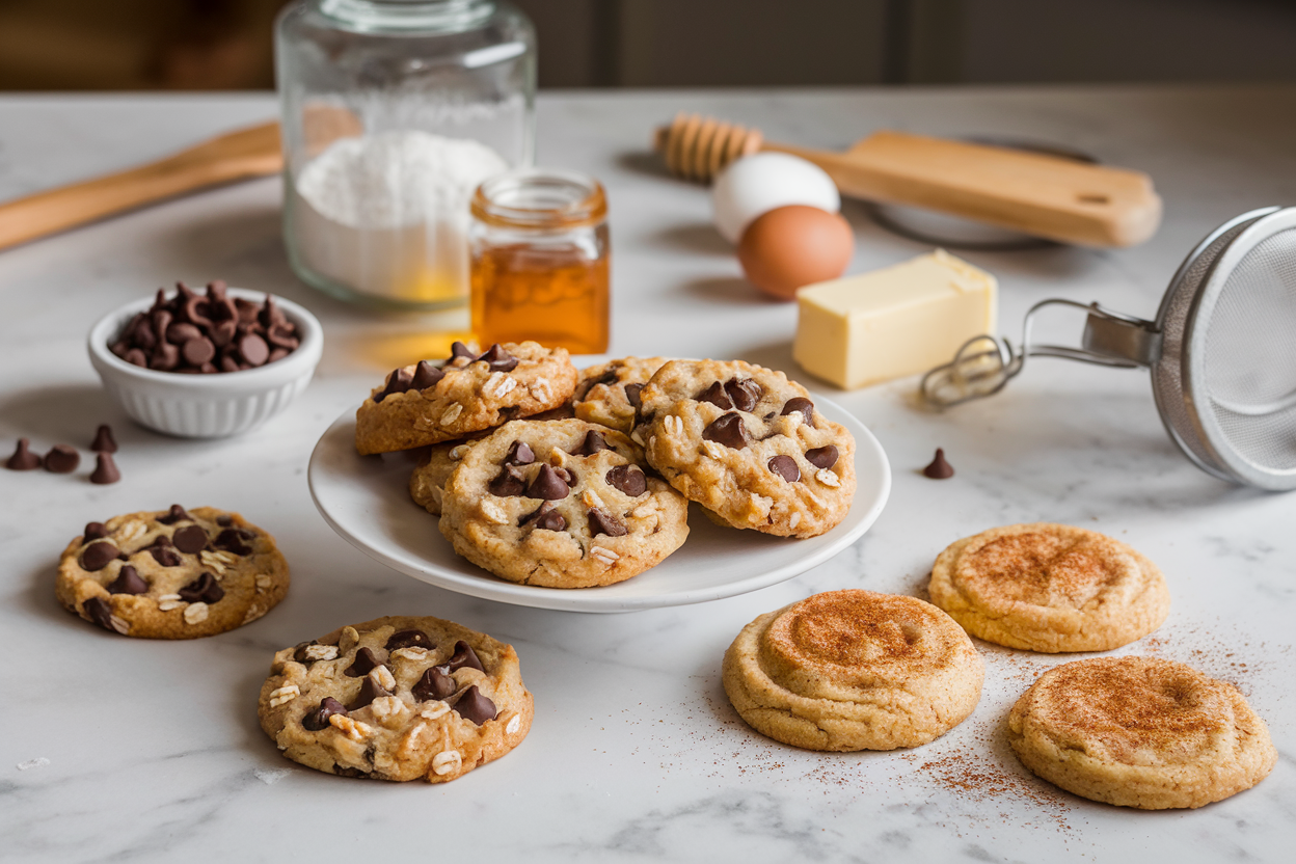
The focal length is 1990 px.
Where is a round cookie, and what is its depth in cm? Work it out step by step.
Location: (397, 700)
Edge pixels: (260, 702), (529, 697)
Apparent size = sqrt((529 - 260)**2 + (702 - 697)**2) = 269 px
Real size ~ 8.4 cm
Distance = focal length * real size / apparent size = 1990 * 8.4 / 269 = 62.1 cm
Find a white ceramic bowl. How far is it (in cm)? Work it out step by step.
Location: (207, 392)
Edge pixels: (105, 383), (313, 373)
Apparent size = sqrt((313 - 105)**2 + (383 - 373)**2) = 208 px
Real size ~ 8.0 cm
Distance = focal length * real size / apparent size = 1990 * 8.0 / 208 = 76.5 cm
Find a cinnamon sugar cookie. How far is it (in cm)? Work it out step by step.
Location: (1140, 732)
Edge pixels: (1008, 717), (1275, 750)
Apparent size = sqrt((1275 - 1008)**2 + (750 - 717)**2) = 269 px
Real size ~ 8.4 cm
Distance = focal length * real size / apparent size = 1990 * 8.4 / 269 = 62.1 cm
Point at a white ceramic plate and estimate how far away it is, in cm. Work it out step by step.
Location: (667, 585)
Edge pixels: (324, 518), (853, 542)
Apparent size = sqrt((853 - 324)**2 + (542 - 518)**2) = 530 px
Real size ~ 17.1 cm
Distance = focal length * real size / apparent size = 1990 * 17.1 / 530 = 64.2 cm
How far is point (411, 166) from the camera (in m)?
0.859
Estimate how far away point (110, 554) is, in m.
0.678
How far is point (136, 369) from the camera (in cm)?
75.4
